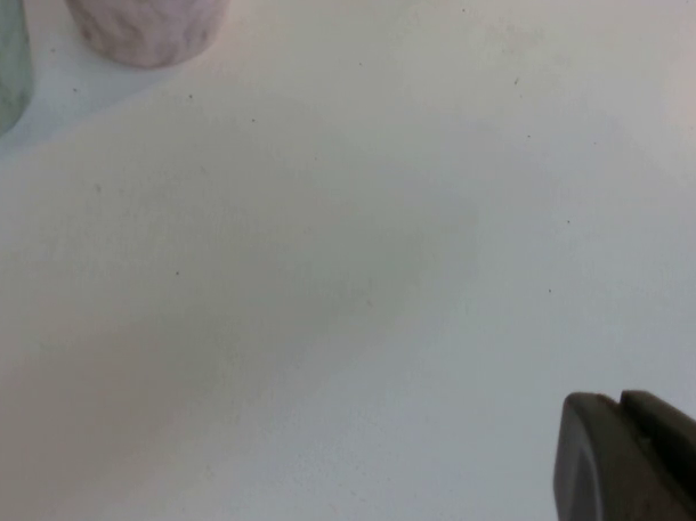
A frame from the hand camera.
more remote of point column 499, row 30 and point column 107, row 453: point column 499, row 30
